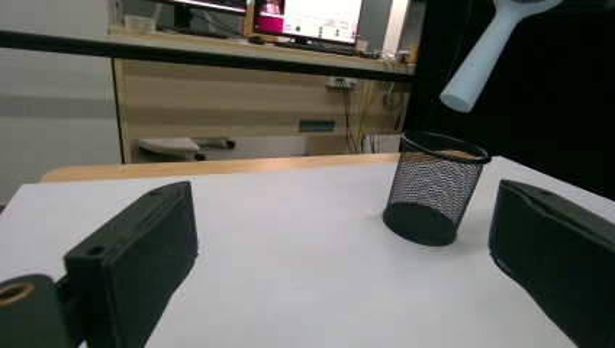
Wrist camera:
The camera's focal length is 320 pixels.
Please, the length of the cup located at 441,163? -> 12 centimeters
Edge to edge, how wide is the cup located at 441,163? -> 7 centimeters
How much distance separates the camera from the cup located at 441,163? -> 29 centimeters
